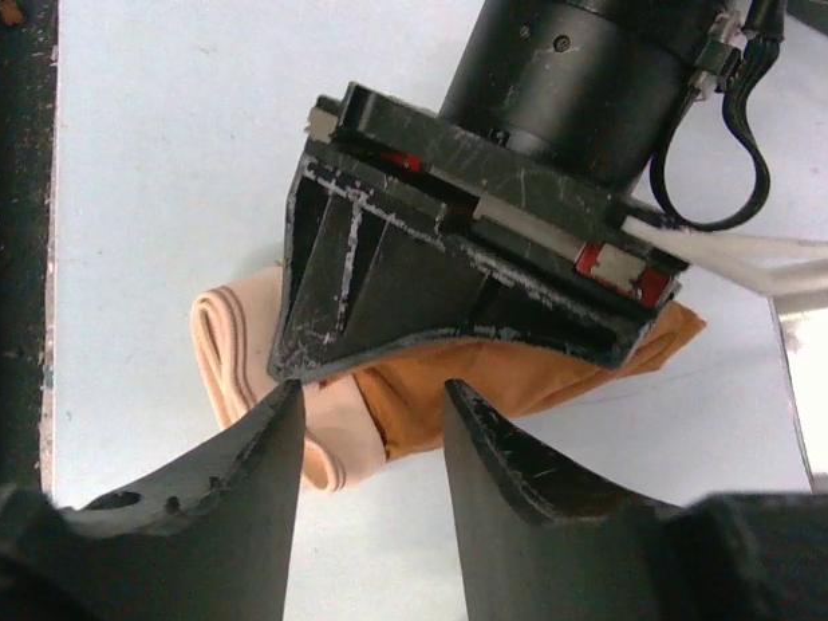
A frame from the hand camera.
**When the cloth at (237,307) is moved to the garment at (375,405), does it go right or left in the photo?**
Right

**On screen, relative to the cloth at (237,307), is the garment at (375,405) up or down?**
Down

